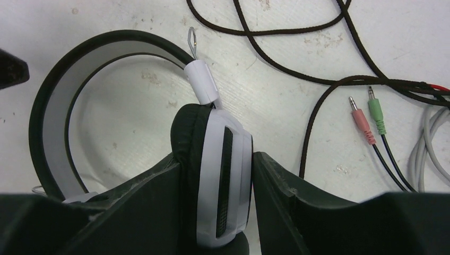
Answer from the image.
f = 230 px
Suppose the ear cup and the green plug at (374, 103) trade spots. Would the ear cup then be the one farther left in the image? no
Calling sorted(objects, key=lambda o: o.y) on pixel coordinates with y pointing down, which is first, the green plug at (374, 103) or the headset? the green plug
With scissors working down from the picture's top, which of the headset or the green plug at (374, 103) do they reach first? the green plug
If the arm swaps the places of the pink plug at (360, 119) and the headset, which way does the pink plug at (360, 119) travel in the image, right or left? left
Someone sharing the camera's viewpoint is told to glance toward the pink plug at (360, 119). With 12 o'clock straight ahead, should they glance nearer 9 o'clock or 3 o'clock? 3 o'clock
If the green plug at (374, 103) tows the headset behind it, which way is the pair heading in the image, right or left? right
